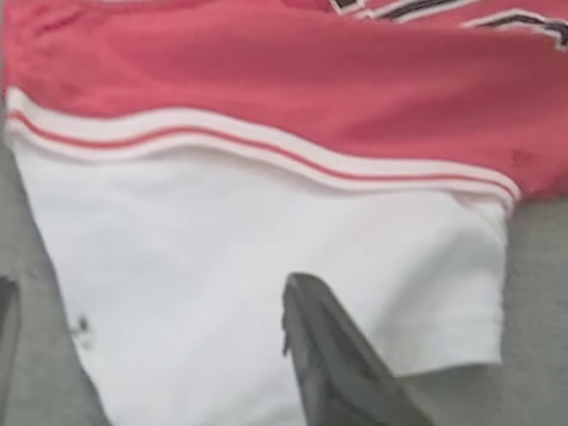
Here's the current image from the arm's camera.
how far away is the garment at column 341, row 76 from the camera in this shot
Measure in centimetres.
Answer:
I'd estimate 23.2 cm.
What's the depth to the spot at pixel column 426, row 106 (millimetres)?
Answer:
I'd estimate 240 mm.
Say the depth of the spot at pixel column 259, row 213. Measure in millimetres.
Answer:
Roughly 193 mm.
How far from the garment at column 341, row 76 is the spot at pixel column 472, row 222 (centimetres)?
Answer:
About 6.7 cm, straight-line.
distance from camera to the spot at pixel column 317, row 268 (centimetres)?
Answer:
The spot at pixel column 317, row 268 sits about 18.0 cm away.
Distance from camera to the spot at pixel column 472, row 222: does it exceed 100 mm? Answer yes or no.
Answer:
Yes
